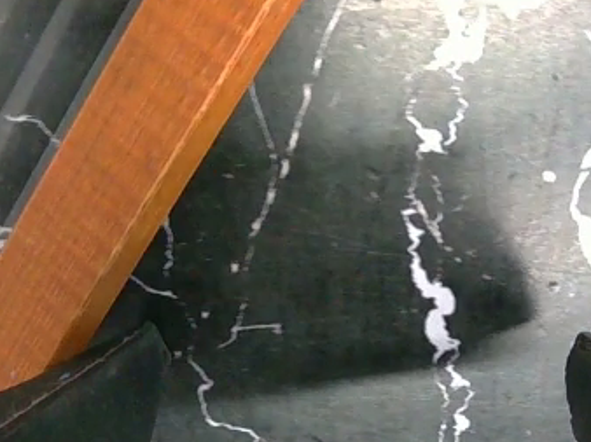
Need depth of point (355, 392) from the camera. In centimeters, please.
approximately 16.0 cm
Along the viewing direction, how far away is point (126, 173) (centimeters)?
approximately 11.5 cm
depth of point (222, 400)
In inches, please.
approximately 6.3 in
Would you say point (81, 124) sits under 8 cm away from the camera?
no
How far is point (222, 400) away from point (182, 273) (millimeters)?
approximately 33 mm
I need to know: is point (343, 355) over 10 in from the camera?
no
